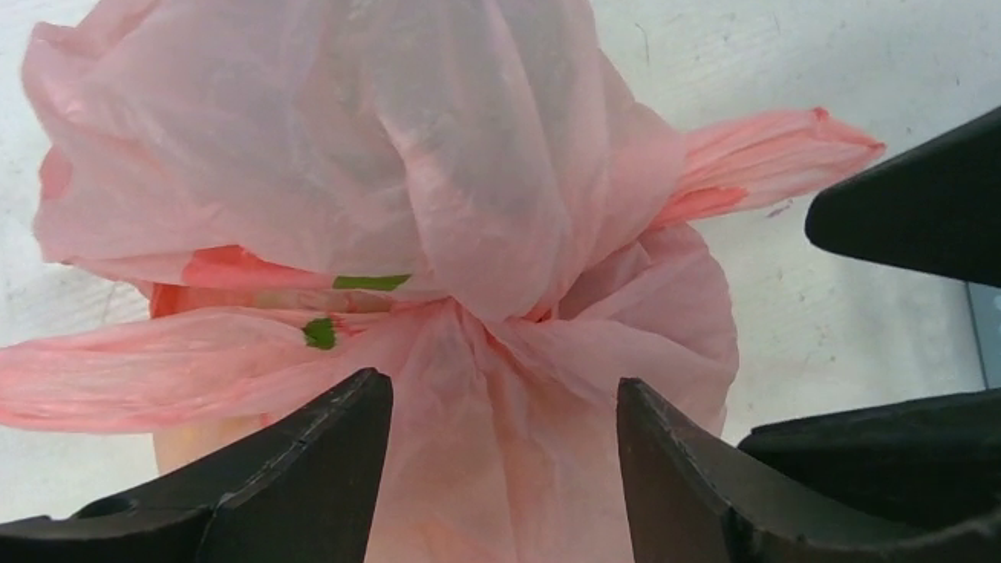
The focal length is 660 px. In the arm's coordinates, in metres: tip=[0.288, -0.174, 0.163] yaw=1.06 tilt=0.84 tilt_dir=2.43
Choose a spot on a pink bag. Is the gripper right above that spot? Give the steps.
Pink bag: at (361, 161)
Where the gripper would land: (477, 366)
Gap right in the picture: about -0.030 m
Gap up in the picture: about 0.052 m
Picture right, in the arm's axes = (cos(yaw), sin(yaw)) = (cos(1.06), sin(1.06)) = (0.489, 0.872)
Picture up, in the arm's axes = (-sin(yaw), cos(yaw)) = (-0.872, 0.489)
Move = gap right * picture right + gap up * picture up = -0.030 * (0.489, 0.872) + 0.052 * (-0.872, 0.489) = (-0.060, -0.001) m
Target = tip + move = (0.288, -0.174) + (-0.060, -0.001) = (0.228, -0.175) m
Distance to move = sqrt((-0.060)^2 + (-0.001)^2) = 0.060 m
Lined up (within 0.02 m)? 0.060 >= 0.02, so no
